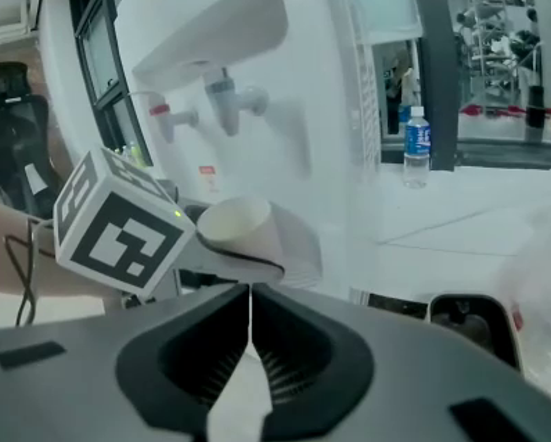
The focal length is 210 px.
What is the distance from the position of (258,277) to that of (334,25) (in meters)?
0.21

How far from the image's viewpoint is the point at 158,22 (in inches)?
5.21

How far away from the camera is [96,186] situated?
8.3cm

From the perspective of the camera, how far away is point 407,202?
0.48 meters

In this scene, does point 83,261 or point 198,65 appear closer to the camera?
point 83,261

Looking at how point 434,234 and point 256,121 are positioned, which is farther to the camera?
point 434,234

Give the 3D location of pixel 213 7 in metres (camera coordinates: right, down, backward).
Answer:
(-0.044, -0.165, -0.107)

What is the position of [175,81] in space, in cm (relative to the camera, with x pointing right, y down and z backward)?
(-12.5, -17.3, -20.6)

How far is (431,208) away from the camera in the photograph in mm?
440

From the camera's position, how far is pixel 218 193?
284 mm

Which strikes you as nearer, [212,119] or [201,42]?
[201,42]

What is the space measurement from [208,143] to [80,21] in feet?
7.58

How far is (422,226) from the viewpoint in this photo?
1.350 ft

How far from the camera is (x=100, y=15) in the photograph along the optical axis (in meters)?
0.82

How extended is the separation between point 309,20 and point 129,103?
5.110ft

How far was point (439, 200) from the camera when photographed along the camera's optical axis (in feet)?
1.48

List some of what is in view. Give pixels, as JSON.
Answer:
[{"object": "chair", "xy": [7, 139]}]

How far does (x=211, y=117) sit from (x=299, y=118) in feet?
0.38
